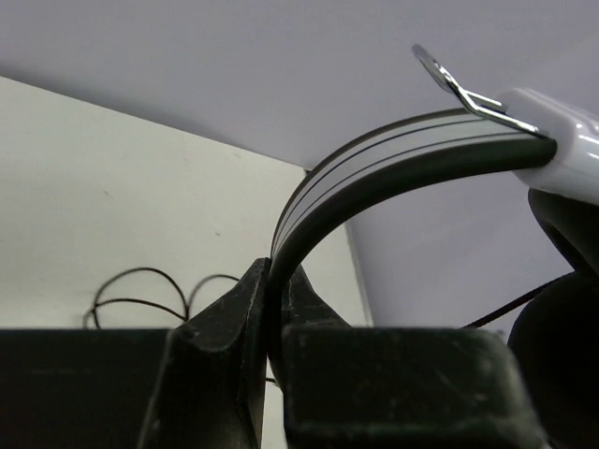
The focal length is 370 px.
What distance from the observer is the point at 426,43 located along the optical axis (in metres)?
0.624

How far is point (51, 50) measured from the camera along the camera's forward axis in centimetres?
52.8

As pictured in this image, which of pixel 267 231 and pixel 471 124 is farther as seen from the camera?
pixel 267 231

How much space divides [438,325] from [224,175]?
582 mm

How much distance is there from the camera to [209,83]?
0.635 m

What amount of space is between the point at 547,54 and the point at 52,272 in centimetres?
90.7

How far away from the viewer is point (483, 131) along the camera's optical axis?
88mm

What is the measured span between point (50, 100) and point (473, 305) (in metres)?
0.884

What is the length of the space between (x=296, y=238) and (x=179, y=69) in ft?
1.931

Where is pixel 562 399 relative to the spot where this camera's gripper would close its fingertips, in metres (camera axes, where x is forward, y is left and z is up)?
(0.004, -0.119, -0.056)

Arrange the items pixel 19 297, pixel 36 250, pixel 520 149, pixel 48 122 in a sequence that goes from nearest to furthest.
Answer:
pixel 520 149 → pixel 19 297 → pixel 36 250 → pixel 48 122

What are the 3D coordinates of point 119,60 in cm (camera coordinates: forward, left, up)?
(56.1, 26.7, 25.9)

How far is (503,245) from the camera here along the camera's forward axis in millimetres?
752

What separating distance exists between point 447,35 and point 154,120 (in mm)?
546

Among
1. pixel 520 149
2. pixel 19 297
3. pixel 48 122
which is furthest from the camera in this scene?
pixel 48 122

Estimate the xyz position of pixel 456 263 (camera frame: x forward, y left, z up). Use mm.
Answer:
(818, -366, -79)

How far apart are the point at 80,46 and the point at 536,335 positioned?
2.090 feet

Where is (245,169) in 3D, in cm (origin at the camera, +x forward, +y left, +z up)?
(81.3, 10.3, 12.9)

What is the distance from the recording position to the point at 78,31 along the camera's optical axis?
1.656 feet

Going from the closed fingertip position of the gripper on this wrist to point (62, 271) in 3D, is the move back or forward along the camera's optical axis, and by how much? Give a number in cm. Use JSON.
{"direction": "forward", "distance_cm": 36.2}

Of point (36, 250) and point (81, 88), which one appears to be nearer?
point (36, 250)

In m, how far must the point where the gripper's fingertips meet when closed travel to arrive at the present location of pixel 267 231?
0.643

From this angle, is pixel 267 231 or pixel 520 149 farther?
pixel 267 231

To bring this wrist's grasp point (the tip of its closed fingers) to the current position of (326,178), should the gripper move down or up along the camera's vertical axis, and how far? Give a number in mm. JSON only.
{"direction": "up", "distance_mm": 31}

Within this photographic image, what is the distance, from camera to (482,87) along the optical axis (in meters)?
0.759

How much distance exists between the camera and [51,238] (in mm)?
518

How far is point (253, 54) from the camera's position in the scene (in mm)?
591
